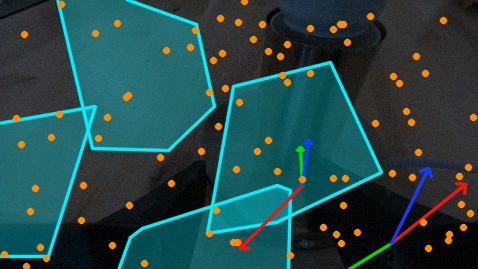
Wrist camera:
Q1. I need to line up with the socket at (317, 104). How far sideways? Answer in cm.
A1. Right: 1.8 centimetres.

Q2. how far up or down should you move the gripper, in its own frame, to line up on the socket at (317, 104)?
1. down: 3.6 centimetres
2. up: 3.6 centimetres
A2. 2

